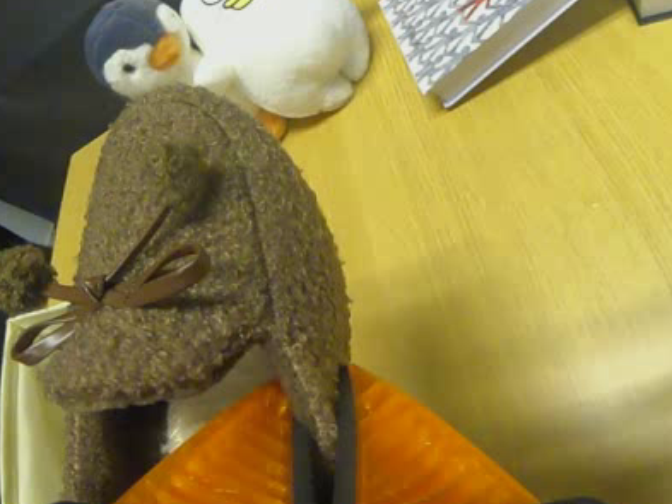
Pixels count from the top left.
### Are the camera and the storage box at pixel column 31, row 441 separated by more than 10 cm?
Yes

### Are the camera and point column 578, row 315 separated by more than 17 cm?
Yes

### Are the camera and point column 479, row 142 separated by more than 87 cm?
No

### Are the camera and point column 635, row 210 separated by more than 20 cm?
Yes

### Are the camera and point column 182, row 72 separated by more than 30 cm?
Yes

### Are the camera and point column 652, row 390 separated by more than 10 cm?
Yes

